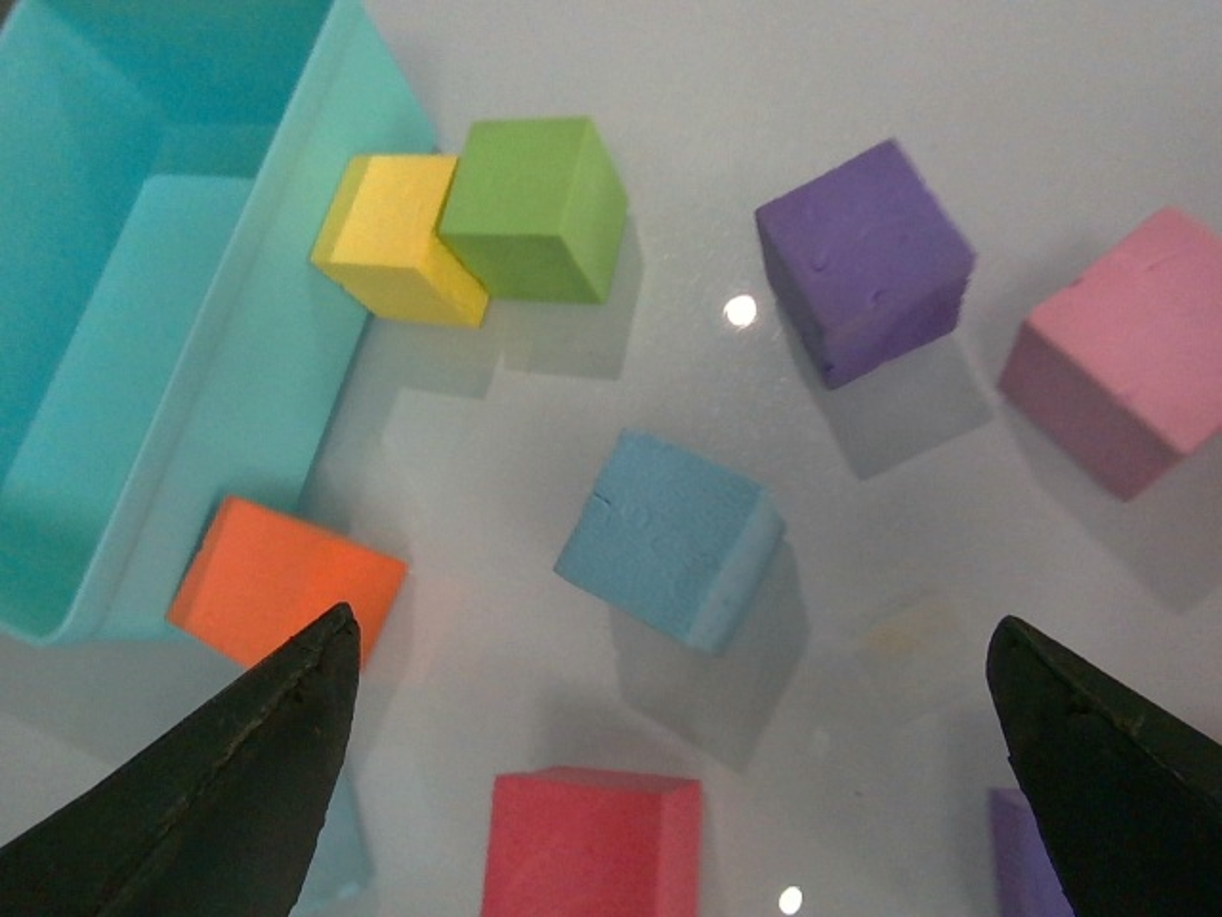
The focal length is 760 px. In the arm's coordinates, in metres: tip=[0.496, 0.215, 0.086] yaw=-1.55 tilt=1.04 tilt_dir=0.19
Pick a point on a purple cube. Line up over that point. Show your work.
Purple cube: pixel (867, 262)
Spot straight below the gripper: (778, 789)
Offset right in the picture ≈ 0.052 m
Offset up in the picture ≈ 0.166 m
Picture right, in the arm's axes = (cos(yaw), sin(yaw)) = (cos(-1.55), sin(-1.55)) = (0.021, -1.000)
Picture up, in the arm's axes = (-sin(yaw), cos(yaw)) = (1.000, 0.021)
Move = offset right · picture right + offset up · picture up = 0.052 · (0.021, -1.000) + 0.166 · (1.000, 0.021) = (0.167, -0.049) m
Target = tip + move = (0.496, 0.215) + (0.167, -0.049) = (0.663, 0.166) m
Length of the move = √(0.167² + (-0.049)²) = 0.174 m
Lined up before the move (within 0.02 m)? 0.174 ≥ 0.02, so no
